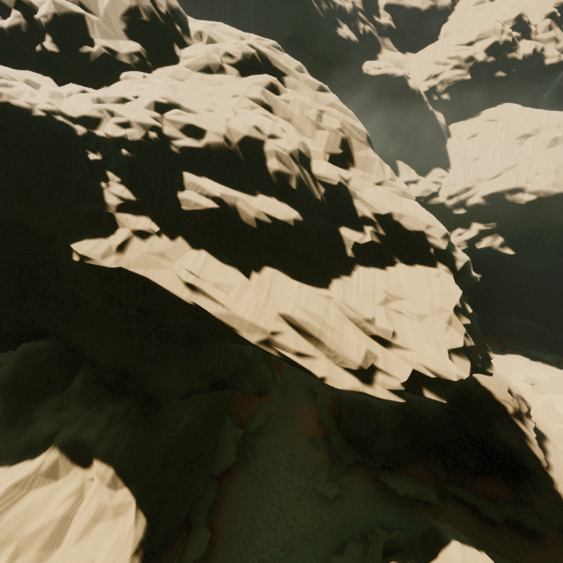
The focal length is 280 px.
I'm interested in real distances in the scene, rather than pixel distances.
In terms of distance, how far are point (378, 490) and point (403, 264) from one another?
58.4 ft

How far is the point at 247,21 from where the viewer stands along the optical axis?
4975cm

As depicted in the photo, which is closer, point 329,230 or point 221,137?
point 221,137

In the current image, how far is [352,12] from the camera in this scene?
5812 cm

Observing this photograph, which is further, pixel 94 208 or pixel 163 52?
pixel 163 52

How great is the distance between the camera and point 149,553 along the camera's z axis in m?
11.8

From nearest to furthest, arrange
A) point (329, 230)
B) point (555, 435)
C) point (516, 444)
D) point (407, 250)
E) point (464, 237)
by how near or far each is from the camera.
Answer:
point (329, 230) < point (407, 250) < point (516, 444) < point (555, 435) < point (464, 237)

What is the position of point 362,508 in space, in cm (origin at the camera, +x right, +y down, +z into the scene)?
(570, 1592, 1970)

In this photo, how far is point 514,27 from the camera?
56906 millimetres

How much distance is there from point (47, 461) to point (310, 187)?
1624 cm

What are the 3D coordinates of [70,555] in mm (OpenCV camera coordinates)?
(-7467, 9712, 9977)

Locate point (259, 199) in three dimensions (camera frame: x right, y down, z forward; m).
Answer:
(-0.99, -3.79, 12.97)

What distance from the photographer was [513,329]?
182 feet

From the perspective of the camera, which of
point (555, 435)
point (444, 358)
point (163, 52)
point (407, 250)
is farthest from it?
point (555, 435)

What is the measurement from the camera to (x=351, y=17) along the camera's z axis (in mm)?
57844

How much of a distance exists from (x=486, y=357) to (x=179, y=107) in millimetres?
20316

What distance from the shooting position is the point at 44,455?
11219 mm

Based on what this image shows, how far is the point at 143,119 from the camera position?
1282 centimetres

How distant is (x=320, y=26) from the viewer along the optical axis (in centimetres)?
5162

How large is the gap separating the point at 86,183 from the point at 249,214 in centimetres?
800

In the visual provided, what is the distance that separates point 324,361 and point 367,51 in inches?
2848

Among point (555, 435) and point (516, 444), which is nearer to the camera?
point (516, 444)

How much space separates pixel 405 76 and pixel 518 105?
22499 mm
